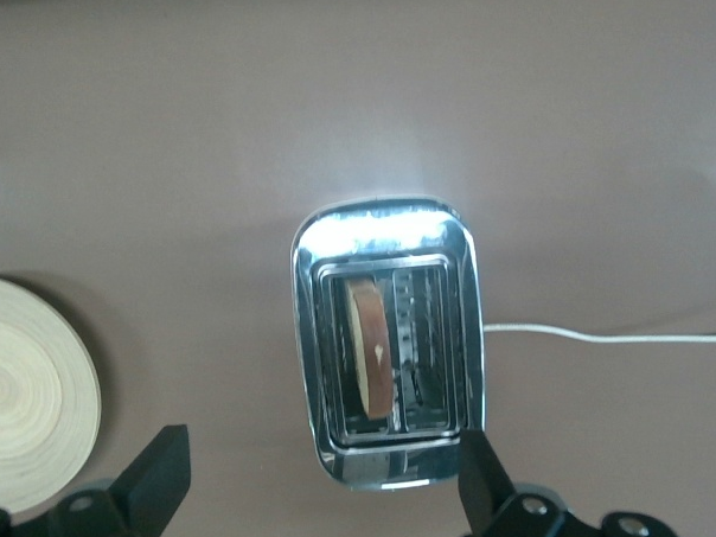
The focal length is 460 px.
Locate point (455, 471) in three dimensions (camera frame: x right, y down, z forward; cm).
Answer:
(8.5, 17.7, 39.7)

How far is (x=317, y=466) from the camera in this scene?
0.59 m

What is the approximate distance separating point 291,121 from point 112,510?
0.49 meters

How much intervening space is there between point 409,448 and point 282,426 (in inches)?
9.41

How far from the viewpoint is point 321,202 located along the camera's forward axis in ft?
1.80

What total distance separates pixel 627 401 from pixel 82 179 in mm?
729

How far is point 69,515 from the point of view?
101mm

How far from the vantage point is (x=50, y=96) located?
0.54m

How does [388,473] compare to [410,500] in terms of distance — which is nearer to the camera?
[388,473]

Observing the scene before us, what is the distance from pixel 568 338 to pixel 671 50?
0.36 metres

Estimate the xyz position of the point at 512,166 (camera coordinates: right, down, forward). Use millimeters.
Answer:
(183, -121, 543)

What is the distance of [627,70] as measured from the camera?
0.53 m

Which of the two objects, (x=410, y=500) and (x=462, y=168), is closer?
(x=462, y=168)

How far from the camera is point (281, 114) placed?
0.54 meters

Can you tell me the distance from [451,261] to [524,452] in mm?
348

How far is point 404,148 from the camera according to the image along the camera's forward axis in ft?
1.78

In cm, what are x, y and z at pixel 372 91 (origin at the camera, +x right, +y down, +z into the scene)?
(1.7, -20.6, 53.5)

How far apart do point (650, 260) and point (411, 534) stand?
461 millimetres

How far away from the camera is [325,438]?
1.291 ft

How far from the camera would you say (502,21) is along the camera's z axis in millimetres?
525

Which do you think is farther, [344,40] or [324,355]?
[344,40]
